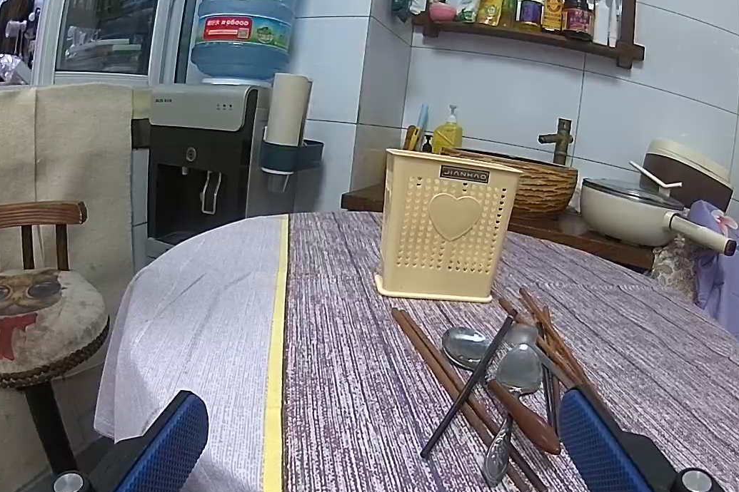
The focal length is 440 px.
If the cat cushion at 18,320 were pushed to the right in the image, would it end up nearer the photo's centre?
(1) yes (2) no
1
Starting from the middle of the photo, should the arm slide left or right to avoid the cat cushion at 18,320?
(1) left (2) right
2
